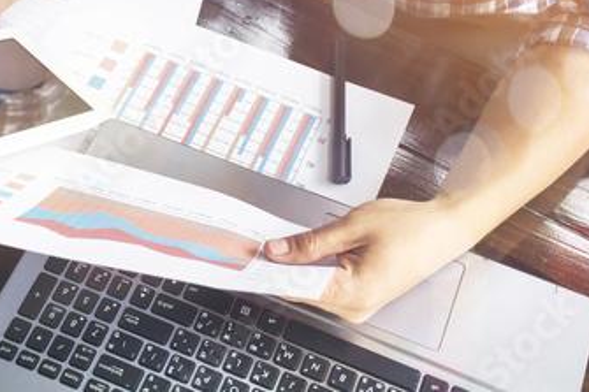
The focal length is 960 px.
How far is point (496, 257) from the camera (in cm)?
62.6
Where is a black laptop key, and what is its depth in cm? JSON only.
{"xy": [146, 326], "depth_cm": 57.2}
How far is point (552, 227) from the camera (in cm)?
64.5
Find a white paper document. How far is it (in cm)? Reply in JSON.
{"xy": [97, 217], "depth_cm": 55.4}
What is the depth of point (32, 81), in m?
0.628
